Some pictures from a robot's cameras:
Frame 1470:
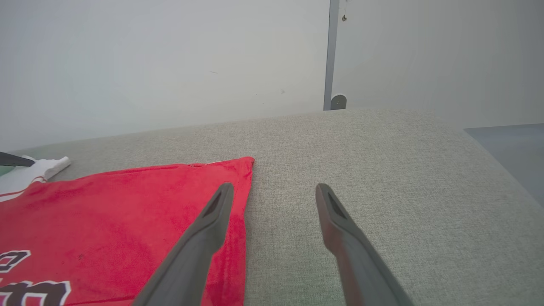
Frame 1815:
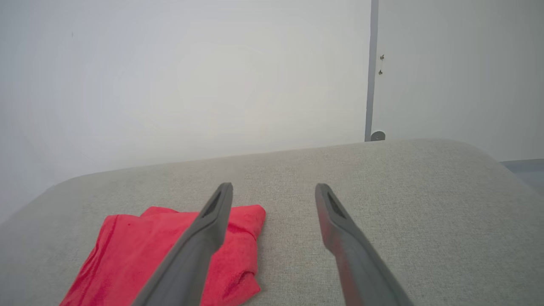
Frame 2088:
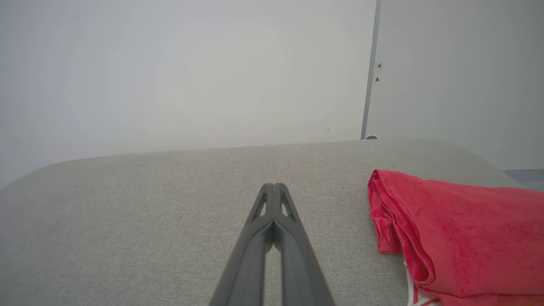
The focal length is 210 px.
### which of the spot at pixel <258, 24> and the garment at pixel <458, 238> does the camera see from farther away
The spot at pixel <258, 24>

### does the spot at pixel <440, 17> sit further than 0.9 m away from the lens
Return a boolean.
False

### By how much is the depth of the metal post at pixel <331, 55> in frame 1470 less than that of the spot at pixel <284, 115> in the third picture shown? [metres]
0.173 m

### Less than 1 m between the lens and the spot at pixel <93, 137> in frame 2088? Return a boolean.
True

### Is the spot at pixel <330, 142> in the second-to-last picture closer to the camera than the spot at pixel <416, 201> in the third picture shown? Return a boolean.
False

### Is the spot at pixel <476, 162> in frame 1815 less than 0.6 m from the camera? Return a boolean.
True

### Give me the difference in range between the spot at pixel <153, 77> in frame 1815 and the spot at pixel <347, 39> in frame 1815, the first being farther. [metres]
0.100 m

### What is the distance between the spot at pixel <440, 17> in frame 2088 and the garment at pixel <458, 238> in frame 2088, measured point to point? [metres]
0.622 m

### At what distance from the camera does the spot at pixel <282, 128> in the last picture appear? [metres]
0.660 m

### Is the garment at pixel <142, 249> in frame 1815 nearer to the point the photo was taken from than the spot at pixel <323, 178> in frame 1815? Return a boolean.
True

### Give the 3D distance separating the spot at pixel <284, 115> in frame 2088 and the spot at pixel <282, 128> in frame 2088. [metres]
0.043 m

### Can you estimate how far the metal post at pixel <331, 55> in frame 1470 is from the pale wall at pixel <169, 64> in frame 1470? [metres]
0.353 m

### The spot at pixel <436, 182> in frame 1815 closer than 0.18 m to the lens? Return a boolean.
False

